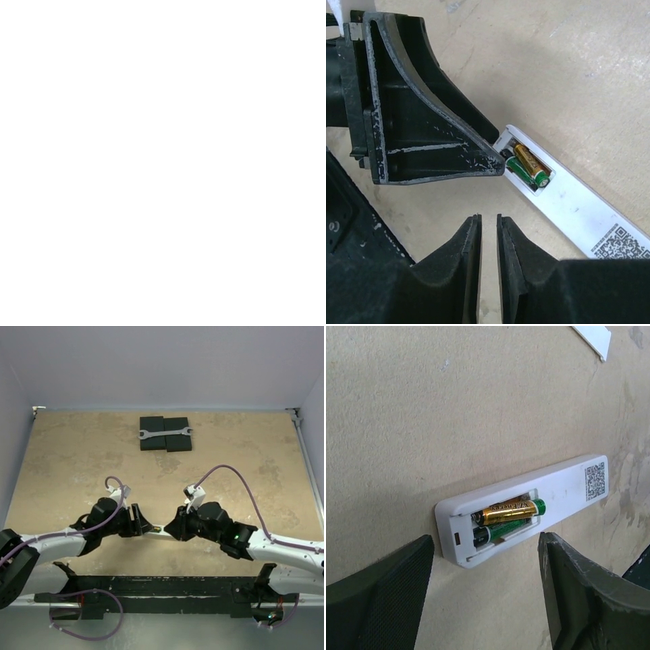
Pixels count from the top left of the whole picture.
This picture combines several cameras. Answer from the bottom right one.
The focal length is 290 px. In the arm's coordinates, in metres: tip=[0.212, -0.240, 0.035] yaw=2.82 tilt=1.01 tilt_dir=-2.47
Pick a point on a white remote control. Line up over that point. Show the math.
White remote control: pixel (565, 484)
Spot straight below the gripper: (479, 535)
Offset right in the image: about 0.071 m
Offset up in the image: about 0.026 m
Image right, in the arm's axes = (cos(yaw), sin(yaw)) = (cos(2.82), sin(2.82)) = (-0.949, 0.316)
Image up, in the arm's axes = (-sin(yaw), cos(yaw)) = (-0.316, -0.949)
Move = offset right * image right + offset up * image up = 0.071 * (-0.949, 0.316) + 0.026 * (-0.316, -0.949) = (-0.076, -0.002) m
Goal = tip + move = (0.212, -0.240) + (-0.076, -0.002) = (0.136, -0.242) m
Length of the move = sqrt((-0.076)^2 + (-0.002)^2) = 0.076 m
Lined up to begin with (within 0.02 m)? 0.076 >= 0.02, so no
